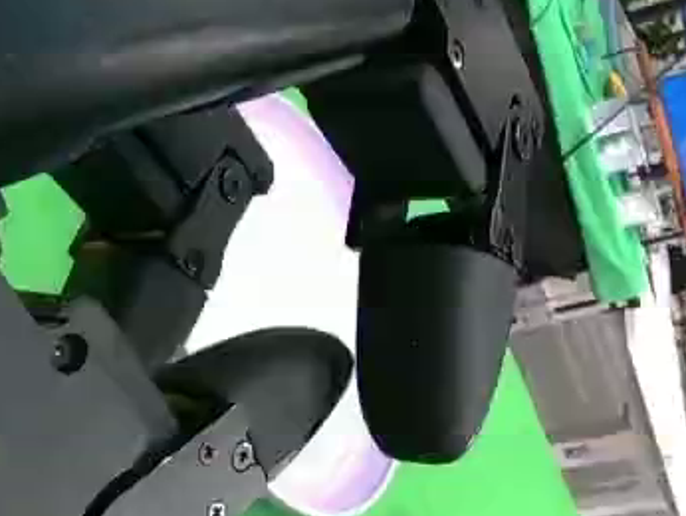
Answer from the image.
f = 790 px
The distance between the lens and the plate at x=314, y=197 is 418mm.
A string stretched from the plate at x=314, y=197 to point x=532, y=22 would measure 686mm.
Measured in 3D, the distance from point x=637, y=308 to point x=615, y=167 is 260mm.
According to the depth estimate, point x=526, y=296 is 1204mm from the camera.
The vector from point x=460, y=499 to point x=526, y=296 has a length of 743mm.
